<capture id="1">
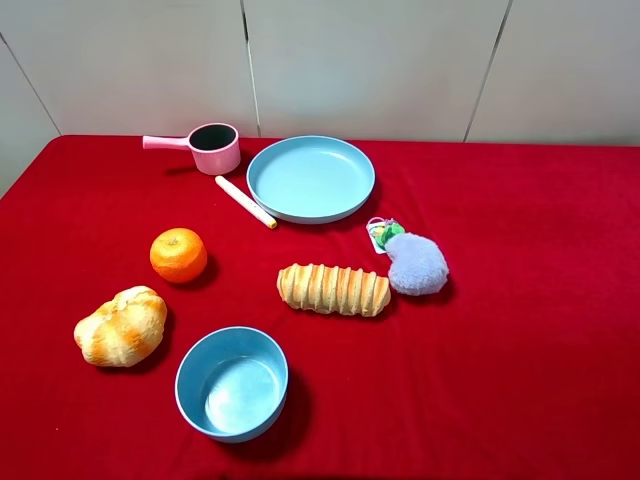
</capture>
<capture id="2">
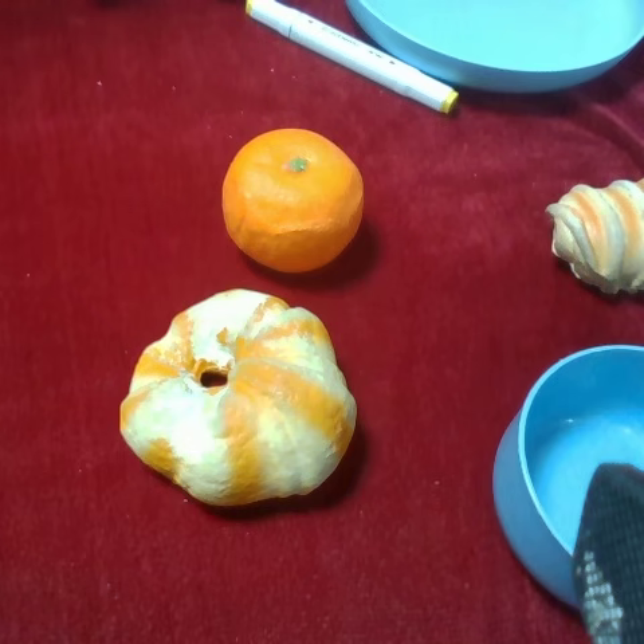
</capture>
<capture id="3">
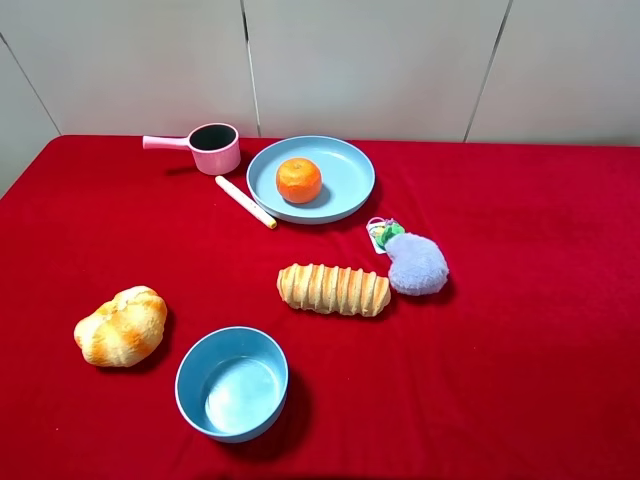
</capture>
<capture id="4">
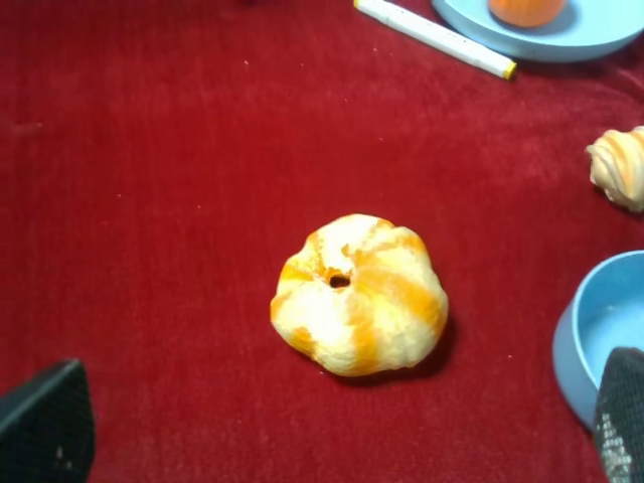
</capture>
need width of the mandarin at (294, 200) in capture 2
Edge to edge, the mandarin at (294, 200) in capture 2 spans 0.071 m.
